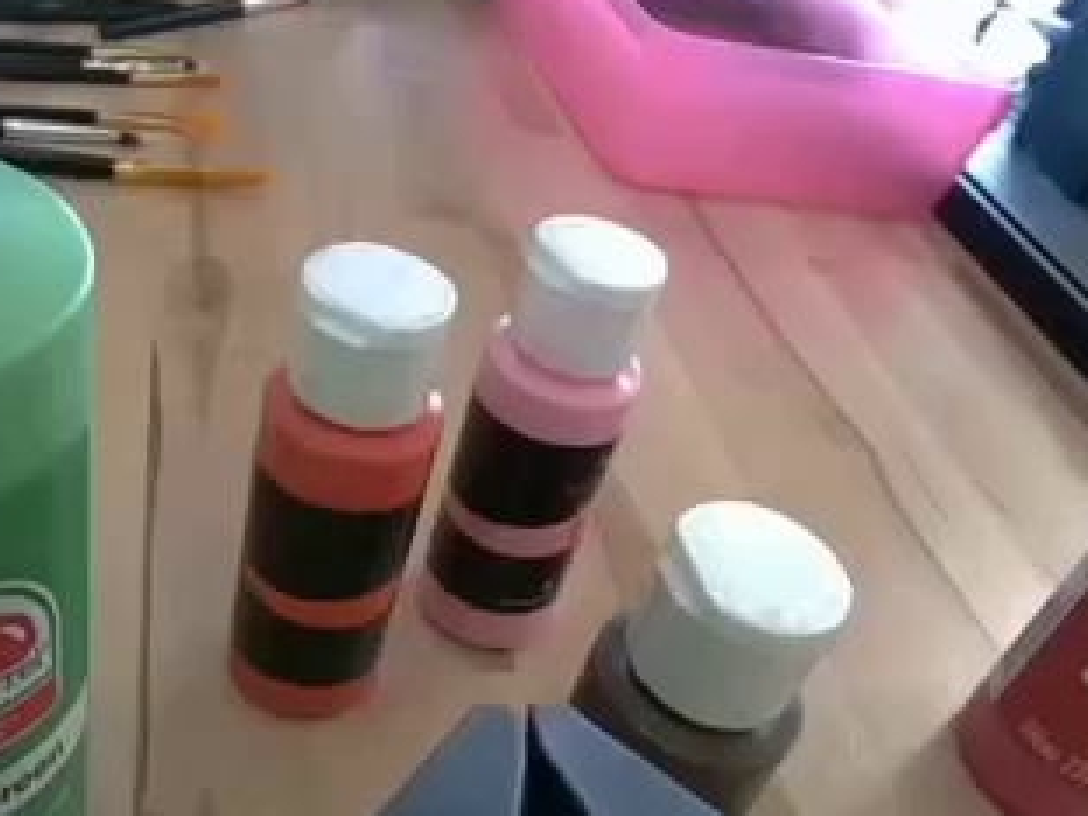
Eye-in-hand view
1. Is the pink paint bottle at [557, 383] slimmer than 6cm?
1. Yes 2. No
1. Yes
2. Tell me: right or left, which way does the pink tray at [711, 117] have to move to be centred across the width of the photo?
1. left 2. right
1. left
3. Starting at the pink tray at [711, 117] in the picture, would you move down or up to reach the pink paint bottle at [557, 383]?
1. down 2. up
1. down
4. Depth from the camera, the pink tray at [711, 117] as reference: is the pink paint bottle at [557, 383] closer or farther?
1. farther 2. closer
2. closer
